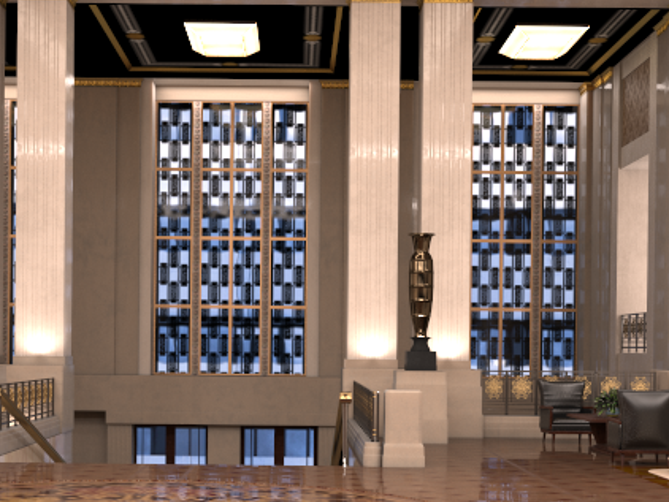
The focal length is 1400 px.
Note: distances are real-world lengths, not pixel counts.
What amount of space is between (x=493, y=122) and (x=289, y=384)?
6.53m

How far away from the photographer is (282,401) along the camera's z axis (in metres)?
26.2

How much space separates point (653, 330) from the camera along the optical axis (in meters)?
22.1

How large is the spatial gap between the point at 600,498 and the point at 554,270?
1595cm

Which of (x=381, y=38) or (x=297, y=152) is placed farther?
(x=297, y=152)

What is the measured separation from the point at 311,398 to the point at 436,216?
7181 millimetres

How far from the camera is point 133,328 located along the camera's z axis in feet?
87.1

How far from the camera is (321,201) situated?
88.0 feet

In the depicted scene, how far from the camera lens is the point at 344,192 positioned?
88.0 ft

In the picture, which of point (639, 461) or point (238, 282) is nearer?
point (639, 461)

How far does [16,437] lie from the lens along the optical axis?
16.4 metres

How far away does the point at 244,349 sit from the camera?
89.2 ft

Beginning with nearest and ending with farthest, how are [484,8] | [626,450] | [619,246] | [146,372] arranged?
[626,450]
[484,8]
[619,246]
[146,372]

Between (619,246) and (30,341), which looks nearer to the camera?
(30,341)

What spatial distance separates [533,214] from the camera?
27533 mm

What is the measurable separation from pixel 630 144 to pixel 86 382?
425 inches

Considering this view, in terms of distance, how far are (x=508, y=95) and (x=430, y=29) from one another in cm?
765

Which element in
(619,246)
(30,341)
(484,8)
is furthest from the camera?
(619,246)

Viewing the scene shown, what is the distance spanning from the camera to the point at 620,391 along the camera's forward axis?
15082 millimetres

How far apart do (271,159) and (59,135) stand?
7.93m

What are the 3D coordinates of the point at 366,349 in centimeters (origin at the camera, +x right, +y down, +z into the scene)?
(46, 141, 1993)

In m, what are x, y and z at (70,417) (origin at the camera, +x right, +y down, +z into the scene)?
(-3.86, 2.43, 20.18)

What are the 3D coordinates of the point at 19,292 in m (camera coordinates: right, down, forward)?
(-4.50, 0.59, 19.85)
